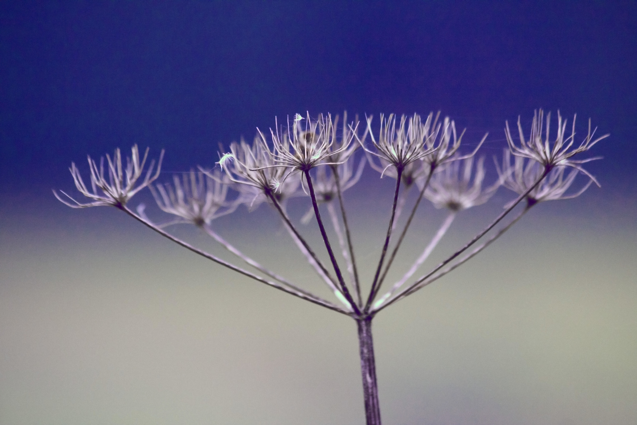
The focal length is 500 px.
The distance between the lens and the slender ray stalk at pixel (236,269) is 80mm.
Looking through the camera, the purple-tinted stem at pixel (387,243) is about 78mm away.
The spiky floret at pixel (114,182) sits 87mm from the camera.
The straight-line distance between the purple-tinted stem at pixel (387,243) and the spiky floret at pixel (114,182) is 48mm.
